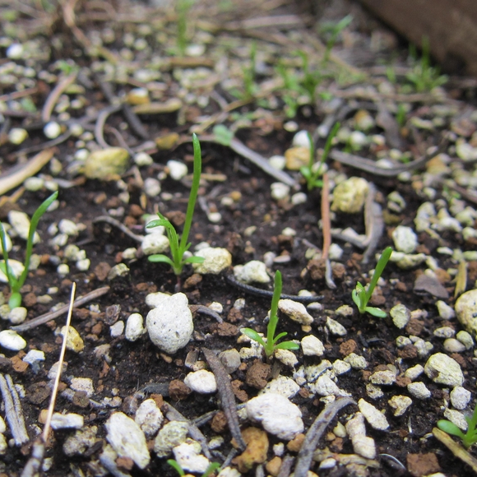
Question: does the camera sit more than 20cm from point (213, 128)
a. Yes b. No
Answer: b

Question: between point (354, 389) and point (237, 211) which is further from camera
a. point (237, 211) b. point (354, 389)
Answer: a

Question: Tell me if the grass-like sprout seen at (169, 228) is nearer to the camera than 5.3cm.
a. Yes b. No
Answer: b

